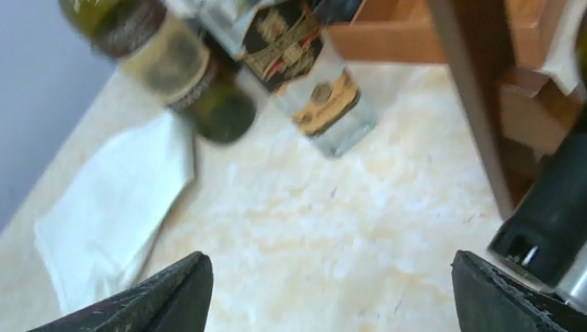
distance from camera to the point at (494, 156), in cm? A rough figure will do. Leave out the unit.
24
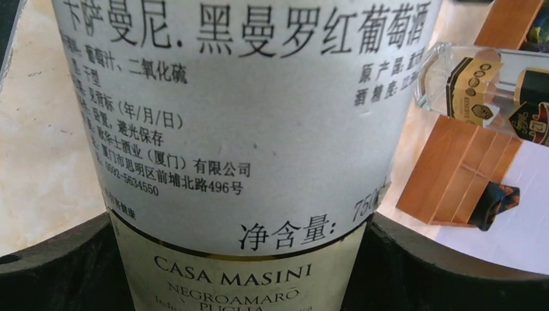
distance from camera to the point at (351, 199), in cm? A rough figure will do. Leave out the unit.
6
